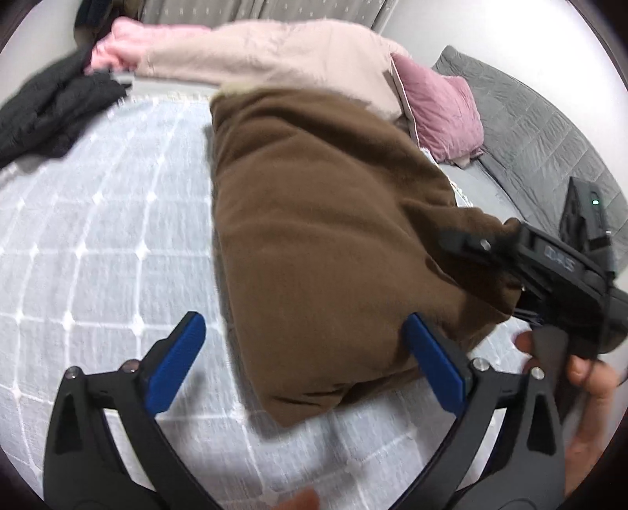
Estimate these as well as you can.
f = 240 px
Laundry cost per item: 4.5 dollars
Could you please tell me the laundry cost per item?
4.5 dollars

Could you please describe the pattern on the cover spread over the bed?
A grid of white lines

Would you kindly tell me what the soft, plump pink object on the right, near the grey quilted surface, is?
It is a pillow.

what depth is the brown garment at pixel (314, 220) at
14.4 centimeters

Who is nearer to the camera, the white checked bedspread at pixel (98, 243) or the spot at pixel (275, 51)?
the white checked bedspread

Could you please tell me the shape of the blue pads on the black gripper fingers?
The pads are roughly rectangular.

